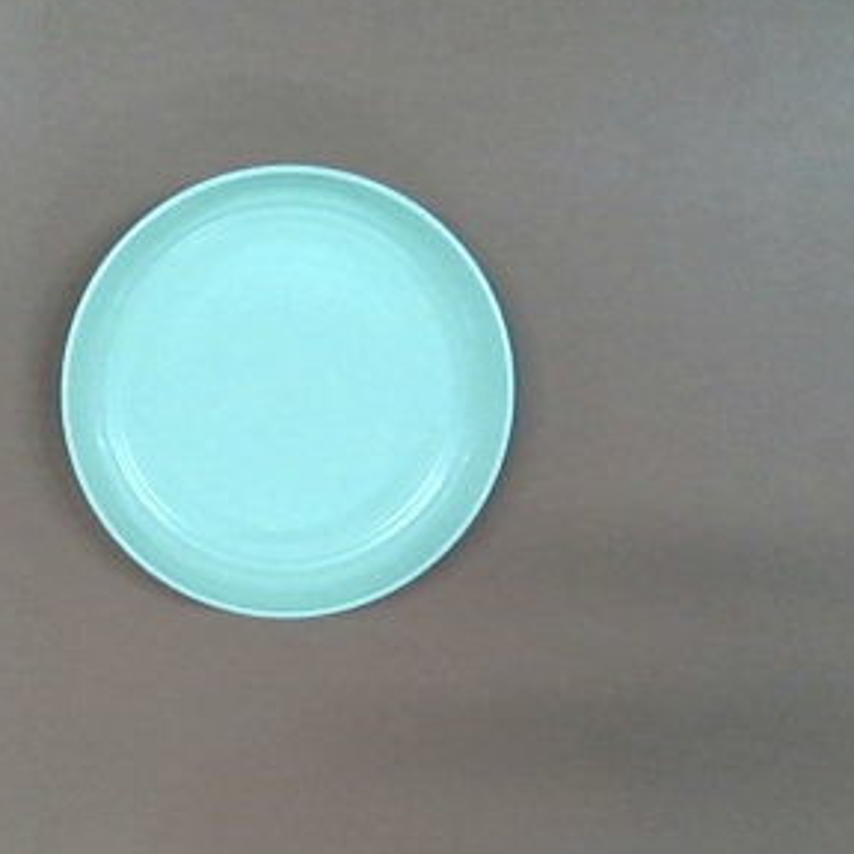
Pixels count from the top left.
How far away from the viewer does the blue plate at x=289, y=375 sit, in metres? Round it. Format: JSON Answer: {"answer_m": 0.52}
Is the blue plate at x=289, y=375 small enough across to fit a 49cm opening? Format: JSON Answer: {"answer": true}
